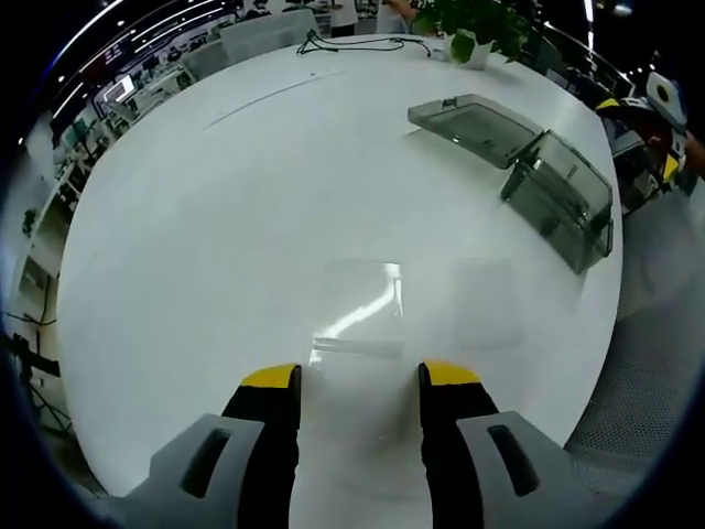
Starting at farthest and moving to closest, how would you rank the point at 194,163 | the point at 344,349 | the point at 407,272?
the point at 194,163 → the point at 407,272 → the point at 344,349

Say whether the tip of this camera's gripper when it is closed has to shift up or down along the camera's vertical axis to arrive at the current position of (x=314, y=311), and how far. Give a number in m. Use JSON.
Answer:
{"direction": "up", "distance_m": 0.029}

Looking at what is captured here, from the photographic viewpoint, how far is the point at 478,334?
0.128 metres

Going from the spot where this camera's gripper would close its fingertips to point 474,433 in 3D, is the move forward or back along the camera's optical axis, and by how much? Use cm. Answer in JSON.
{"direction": "back", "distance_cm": 6.8}

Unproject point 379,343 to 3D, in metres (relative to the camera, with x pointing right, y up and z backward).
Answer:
(0.012, -0.046, -0.128)

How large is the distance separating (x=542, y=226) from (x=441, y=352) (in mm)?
156

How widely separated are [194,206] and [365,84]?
32.1cm

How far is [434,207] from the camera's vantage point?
0.173 m

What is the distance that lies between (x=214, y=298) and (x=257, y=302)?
3.6cm

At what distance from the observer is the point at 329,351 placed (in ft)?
0.414

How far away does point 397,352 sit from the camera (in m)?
0.125

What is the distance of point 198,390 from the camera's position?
0.360 ft

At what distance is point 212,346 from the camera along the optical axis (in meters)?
0.125

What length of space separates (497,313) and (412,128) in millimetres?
214

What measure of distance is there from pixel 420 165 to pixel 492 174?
0.080 m

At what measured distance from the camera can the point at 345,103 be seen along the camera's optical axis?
263 millimetres

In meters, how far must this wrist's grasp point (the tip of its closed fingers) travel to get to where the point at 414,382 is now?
0.030

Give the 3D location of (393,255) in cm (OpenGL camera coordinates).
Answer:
(2.4, 0.5, -15.4)

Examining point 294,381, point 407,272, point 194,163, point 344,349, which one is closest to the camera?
point 294,381

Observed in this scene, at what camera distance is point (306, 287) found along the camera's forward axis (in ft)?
0.473

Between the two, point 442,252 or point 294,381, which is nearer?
point 294,381

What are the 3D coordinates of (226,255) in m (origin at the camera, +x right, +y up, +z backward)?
(-0.099, 0.006, -0.156)

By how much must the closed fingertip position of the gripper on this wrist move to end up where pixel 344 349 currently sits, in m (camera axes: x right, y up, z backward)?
(-0.011, 0.009, -0.011)

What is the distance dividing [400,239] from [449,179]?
0.085 m

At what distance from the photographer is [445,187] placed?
7.23 inches

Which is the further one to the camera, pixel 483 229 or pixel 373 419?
pixel 483 229

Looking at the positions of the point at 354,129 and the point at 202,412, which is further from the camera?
the point at 354,129
